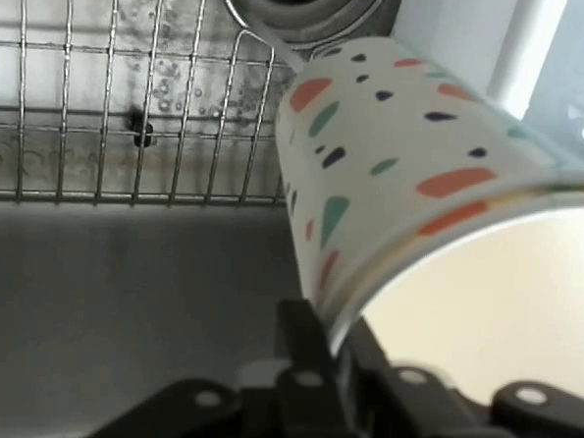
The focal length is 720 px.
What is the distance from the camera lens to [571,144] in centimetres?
53.5

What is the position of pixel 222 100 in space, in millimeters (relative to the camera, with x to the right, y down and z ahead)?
(-50, -83, 508)

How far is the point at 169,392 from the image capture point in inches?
4.65

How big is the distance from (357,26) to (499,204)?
38.4cm

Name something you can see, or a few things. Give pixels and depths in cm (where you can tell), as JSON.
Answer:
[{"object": "white paper cup", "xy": [404, 122], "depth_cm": 18.5}, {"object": "wire grid", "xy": [22, 59]}]

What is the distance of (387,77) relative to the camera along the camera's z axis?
211 mm

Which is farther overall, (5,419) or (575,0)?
(575,0)

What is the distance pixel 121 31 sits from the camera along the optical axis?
1.504 feet

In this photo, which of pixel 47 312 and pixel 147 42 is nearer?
pixel 47 312

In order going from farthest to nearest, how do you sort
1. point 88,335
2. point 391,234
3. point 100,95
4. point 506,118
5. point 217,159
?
point 217,159, point 100,95, point 88,335, point 506,118, point 391,234

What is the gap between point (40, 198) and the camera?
0.481m

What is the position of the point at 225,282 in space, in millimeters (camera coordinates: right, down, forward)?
(-45, 42, 478)

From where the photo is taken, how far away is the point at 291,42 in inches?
19.63

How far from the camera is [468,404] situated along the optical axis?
132 millimetres

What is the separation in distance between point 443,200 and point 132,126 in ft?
1.222

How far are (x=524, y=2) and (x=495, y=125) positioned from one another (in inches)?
6.83

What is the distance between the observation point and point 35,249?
0.454 m

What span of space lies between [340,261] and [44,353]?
0.894 feet
